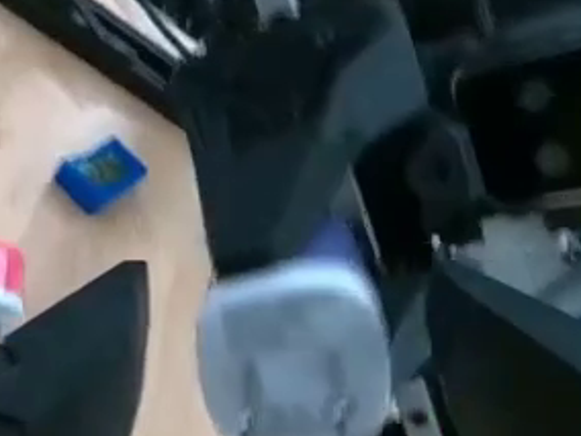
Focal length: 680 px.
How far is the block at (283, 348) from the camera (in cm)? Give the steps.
True size ≈ 3.0 cm
Opposite edges: (199, 369), (386, 323)
Apparent size = √((386 - 199)² + (369 - 323)²) = 193 px
Depth = focal length · true size / apparent size = 680 · 3.0 / 193 = 10.6 cm
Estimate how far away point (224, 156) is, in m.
0.137
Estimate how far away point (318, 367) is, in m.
0.105
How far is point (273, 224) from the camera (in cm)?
10.9
